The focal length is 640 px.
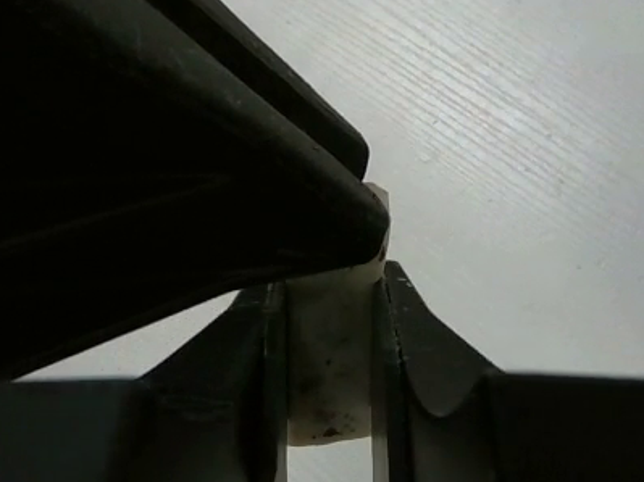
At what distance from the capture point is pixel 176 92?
79 mm

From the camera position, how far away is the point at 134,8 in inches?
2.97

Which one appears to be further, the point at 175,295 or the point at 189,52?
the point at 175,295

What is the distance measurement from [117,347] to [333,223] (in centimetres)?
29.2

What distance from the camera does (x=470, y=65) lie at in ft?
1.091

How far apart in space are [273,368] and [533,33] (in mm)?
293

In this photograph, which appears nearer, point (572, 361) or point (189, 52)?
point (189, 52)

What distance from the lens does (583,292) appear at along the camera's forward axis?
0.300 m

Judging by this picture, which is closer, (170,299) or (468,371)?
(468,371)

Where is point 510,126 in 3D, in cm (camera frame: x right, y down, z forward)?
(9.7, -5.9, 32.1)

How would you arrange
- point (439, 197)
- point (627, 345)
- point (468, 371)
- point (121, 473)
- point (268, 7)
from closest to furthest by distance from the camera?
point (121, 473), point (468, 371), point (627, 345), point (439, 197), point (268, 7)

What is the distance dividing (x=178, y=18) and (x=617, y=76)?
0.280 m

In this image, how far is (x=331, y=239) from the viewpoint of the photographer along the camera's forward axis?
11.1cm

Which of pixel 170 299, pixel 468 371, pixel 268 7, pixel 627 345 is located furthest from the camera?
pixel 268 7

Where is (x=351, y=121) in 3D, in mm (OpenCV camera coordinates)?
(16, -66, 348)

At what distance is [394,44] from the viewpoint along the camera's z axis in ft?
1.139

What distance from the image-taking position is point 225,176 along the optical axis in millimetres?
93

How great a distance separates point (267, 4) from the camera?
0.376m

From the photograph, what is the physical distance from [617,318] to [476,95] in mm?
129

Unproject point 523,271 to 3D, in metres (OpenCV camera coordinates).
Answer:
(0.098, 0.015, 0.309)

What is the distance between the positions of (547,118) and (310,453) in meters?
0.206

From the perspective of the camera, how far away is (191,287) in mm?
107

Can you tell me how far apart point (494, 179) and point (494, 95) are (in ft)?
0.148
